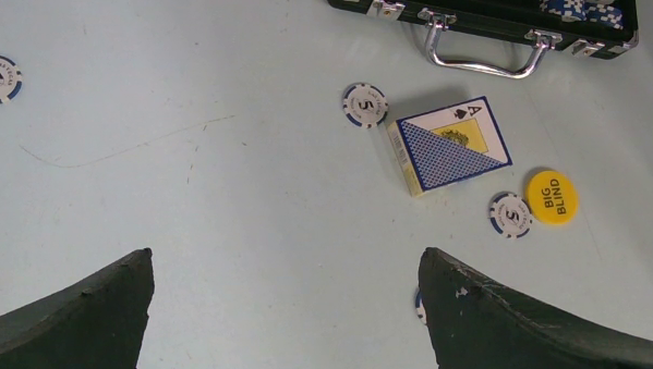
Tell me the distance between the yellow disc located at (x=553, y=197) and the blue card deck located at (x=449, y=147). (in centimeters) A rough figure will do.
They're about 11 centimetres apart.
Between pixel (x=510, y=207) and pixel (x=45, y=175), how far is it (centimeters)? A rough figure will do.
It's about 39 centimetres.
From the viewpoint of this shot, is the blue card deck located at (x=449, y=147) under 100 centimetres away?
yep
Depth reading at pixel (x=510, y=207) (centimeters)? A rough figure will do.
About 43 centimetres from the camera.
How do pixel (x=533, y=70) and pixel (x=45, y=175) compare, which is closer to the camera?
Should be pixel (x=45, y=175).
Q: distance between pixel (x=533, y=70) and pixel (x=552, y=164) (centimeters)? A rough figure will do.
I get 9 centimetres.
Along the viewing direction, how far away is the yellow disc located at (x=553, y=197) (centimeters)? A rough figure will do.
Roughly 44 centimetres.
